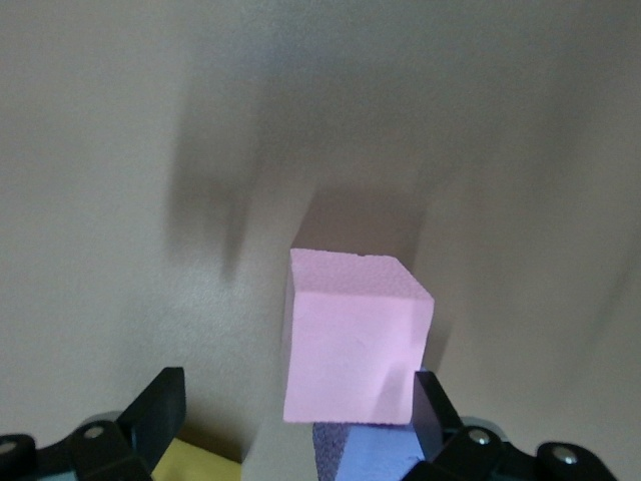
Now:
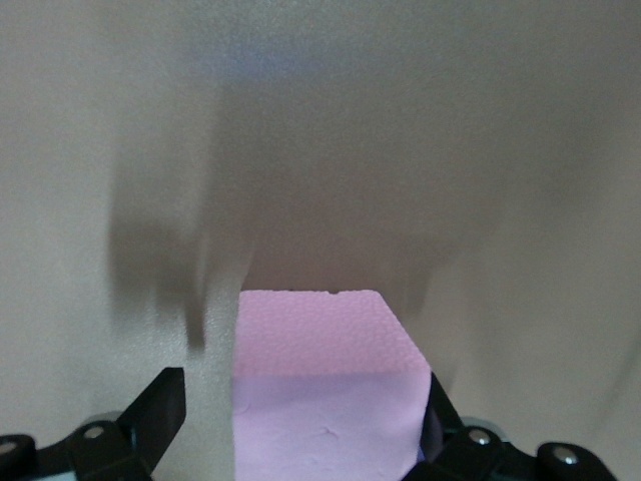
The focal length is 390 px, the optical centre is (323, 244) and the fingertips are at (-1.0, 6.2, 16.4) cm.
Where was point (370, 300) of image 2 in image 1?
[389, 261]
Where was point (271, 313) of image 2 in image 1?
[316, 262]
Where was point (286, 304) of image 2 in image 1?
[327, 258]
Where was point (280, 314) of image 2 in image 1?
[323, 263]
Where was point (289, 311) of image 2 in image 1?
[330, 262]
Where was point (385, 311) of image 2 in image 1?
[401, 268]
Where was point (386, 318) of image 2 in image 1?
[402, 272]
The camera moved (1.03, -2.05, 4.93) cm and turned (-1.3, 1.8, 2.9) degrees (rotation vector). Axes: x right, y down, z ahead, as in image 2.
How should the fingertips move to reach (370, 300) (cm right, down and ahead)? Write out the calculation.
Same point in image 1: (389, 261)
Lens distortion: small
Without the rotation = (389, 261) rotated by (1.3, -1.8, -2.9) degrees = (377, 249)
Disparity in y = 249 − 300 = -51 px
Pixels from centre = 249 − 244 = 5 px
Depth = (focal length × move down − pixels from centre × move ahead) ÷ disparity = (390 × (-2.05) − 5 × 4.93) ÷ (-51) = (-799.5 − 24.65) ÷ (-51) = -824.15 ÷ (-51) = 16.2 cm
Right of the camera = (x − centre x) × depth ÷ focal length = (370 − 323) × 16.2 ÷ 390 = 2.0 cm
Down from the camera = (y − centre y) × depth ÷ focal length = (300 − 244) × 16.2 ÷ 390 = 2.3 cm
From the fingertips = (right, down, depth) − fingertips = (2.0, 2.3, 16.2) − (-1.0, 6.2, 16.4) = (3.0, -3.9, -0.2) cm
If I closed now, would that point be between the fingertips? no
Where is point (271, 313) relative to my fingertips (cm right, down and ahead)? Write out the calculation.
Same point in image 1: (316, 262)
Lens distortion: small
Without the rotation = (316, 262) rotated by (1.3, -1.8, -2.9) degrees = (304, 254)
Disparity in y = 254 − 313 = -59 px
Pixels from centre = 254 − 244 = 10 px
Depth = (focal length × move down − pixels from centre × move ahead) ÷ disparity = (390 × (-2.05) − 10 × 4.93) ÷ (-59) = (-799.5 − 49.3) ÷ (-59) = -848.8 ÷ (-59) = 14.4 cm
Right of the camera = (x − centre x) × depth ÷ focal length = (271 − 323) × 14.4 ÷ 390 = -1.9 cm
Down from the camera = (y − centre y) × depth ÷ focal length = (313 − 244) × 14.4 ÷ 390 = 2.5 cm
From the fingertips = (right, down, depth) − fingertips = (-1.9, 2.5, 14.4) − (-1.0, 6.2, 16.4) = (-0.9, -3.7, -2.0) cm
If I closed now, would that point be between the fingertips? no
